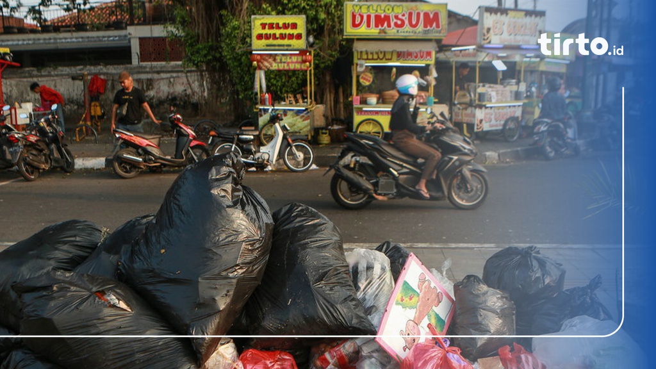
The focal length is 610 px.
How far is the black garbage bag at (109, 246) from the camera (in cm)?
278.3
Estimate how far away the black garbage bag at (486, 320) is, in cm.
265.0
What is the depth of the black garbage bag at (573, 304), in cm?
270.7
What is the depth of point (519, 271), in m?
2.84
